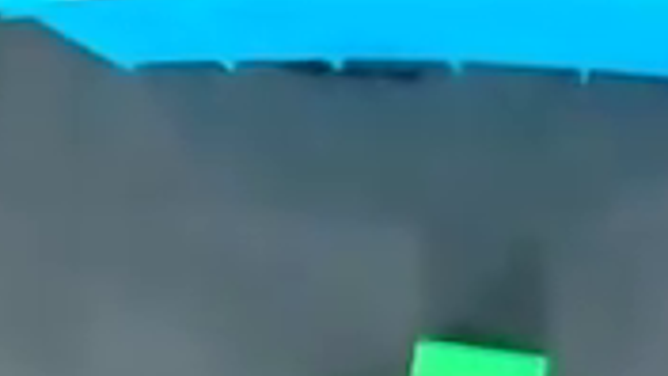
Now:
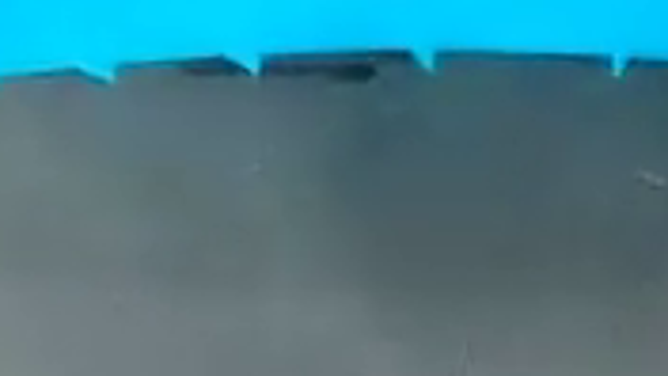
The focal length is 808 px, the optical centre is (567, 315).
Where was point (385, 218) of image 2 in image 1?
[425, 177]
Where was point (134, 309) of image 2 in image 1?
[238, 236]
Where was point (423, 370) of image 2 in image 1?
[445, 283]
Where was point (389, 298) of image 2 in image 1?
[424, 232]
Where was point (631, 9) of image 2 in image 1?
[588, 37]
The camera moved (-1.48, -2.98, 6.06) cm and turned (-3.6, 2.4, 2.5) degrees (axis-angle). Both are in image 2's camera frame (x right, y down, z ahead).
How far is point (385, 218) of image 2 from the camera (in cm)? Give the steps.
In image 1: (425, 177)
Lens distortion: small
Corrected for the turn = (425, 177) rotated by (3.6, -2.4, -2.5) degrees = (381, 130)
Disparity in y = 130 - 218 = -88 px
Pixels from centre = 130 - 315 = -185 px
Depth = (focal length * move down - pixels from centre * move ahead) / disparity = (808 * (-2.98) - (-185) * 6.06) / (-88) = (-2407.84 - (-1121.1)) / (-88) = -1286.74 / (-88) = 14.6 cm
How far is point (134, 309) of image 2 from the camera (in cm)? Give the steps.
In image 1: (238, 236)
Lens distortion: too large to triangulate
Depth by eye: about 14.6 cm
